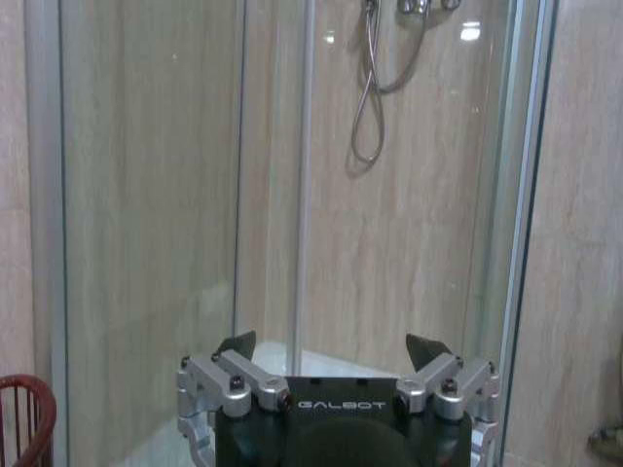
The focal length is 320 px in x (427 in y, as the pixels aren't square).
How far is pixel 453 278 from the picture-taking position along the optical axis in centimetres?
112.9

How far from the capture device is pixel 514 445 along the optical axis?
1.08 m

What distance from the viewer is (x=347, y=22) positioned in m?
1.19

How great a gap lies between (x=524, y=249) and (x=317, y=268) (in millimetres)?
723

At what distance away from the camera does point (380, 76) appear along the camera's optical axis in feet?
3.82

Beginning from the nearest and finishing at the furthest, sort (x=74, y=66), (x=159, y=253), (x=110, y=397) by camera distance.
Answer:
(x=74, y=66), (x=110, y=397), (x=159, y=253)

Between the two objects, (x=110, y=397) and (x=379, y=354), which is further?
(x=379, y=354)

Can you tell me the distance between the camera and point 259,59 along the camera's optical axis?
1164 millimetres

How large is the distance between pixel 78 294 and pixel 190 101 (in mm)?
438

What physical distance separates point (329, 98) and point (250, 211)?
1.443 feet

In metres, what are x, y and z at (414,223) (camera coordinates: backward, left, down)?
(-1.157, -0.350, -0.033)

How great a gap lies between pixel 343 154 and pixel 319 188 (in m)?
0.13

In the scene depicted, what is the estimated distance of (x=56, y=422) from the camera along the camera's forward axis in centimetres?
56.2

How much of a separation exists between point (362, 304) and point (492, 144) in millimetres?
608

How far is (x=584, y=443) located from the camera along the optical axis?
3.418ft

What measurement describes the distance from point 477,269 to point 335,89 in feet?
2.32

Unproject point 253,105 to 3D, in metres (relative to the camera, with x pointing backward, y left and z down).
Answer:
(-1.146, 0.229, -0.349)

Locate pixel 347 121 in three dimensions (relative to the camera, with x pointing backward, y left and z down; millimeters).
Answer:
(-1207, -112, -323)

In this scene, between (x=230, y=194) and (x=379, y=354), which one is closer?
(x=230, y=194)

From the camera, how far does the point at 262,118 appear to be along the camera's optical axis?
121.4 cm

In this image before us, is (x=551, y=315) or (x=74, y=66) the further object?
(x=551, y=315)

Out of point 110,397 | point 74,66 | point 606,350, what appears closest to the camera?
point 74,66

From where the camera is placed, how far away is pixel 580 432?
41.08 inches
